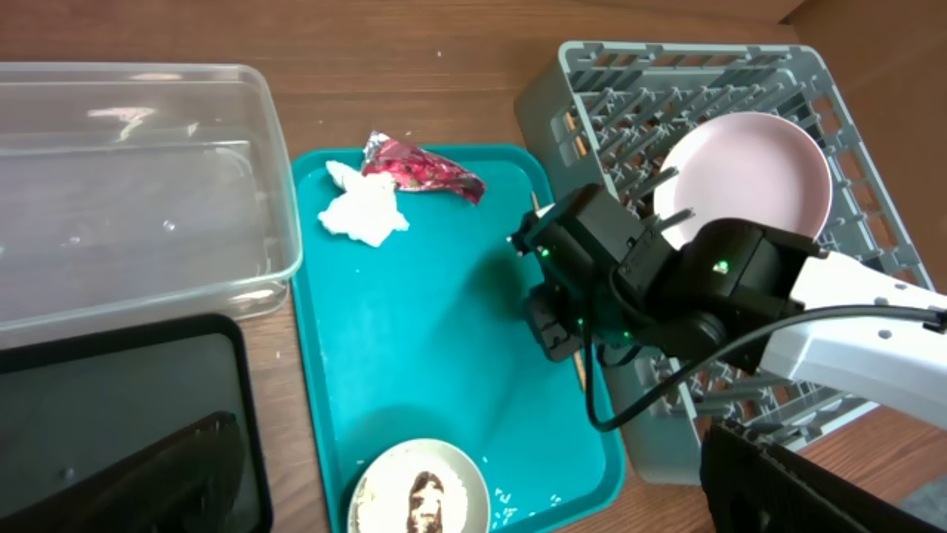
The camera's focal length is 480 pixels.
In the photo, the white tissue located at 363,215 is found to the left of the gripper.
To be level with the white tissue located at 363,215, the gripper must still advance 37.4 centimeters.
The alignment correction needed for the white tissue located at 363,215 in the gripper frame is 10.9 centimeters left and 8.9 centimeters down.
